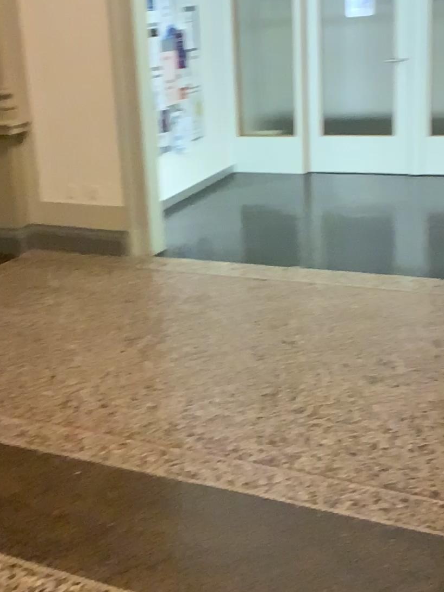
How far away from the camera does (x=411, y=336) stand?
4022mm

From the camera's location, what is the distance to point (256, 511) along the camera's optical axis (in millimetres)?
2719

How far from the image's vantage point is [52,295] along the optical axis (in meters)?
4.82

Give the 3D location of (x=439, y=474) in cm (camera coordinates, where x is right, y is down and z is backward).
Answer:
(70, 57, -287)

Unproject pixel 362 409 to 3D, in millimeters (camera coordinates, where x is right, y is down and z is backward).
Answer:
(530, 427, -3344)

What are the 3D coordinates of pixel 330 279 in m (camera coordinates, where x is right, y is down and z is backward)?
(0.60, -0.09, -4.88)

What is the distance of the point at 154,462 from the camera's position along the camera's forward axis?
303 centimetres

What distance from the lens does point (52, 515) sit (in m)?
2.73

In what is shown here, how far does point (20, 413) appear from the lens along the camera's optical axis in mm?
3439

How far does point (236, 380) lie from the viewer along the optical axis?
366 cm

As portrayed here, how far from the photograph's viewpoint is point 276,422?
3.28m

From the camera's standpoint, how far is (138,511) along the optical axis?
2742mm
